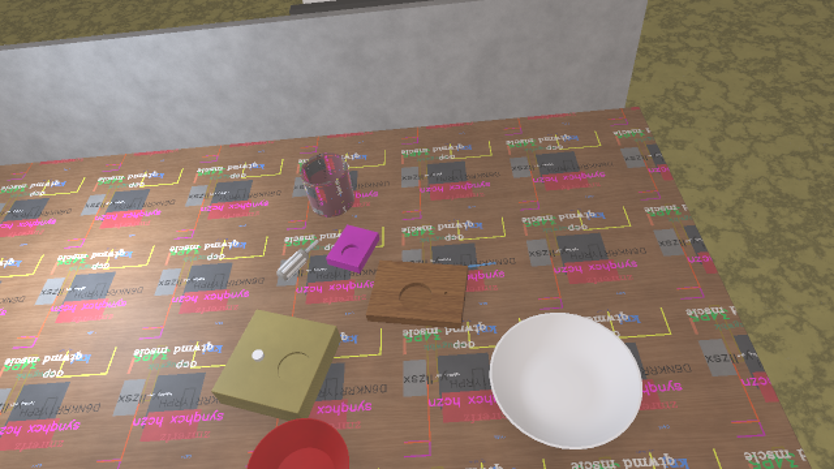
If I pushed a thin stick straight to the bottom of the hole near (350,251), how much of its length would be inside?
0.3 in

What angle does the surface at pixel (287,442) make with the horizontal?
57°

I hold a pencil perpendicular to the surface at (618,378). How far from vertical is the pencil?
36°

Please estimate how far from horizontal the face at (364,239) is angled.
1°

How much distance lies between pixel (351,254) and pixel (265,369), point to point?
9.3 in

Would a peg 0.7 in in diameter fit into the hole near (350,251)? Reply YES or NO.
YES

